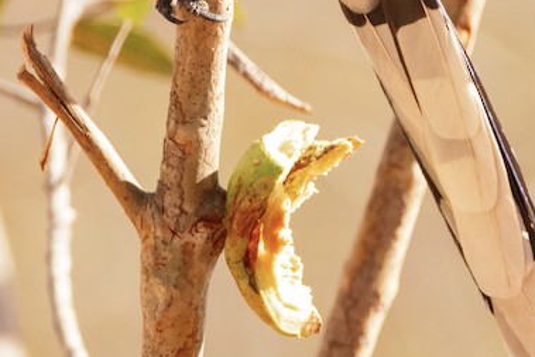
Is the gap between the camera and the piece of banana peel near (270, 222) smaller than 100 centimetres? Yes.
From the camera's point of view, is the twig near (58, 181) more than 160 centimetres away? No.
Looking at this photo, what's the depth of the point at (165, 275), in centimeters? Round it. 79
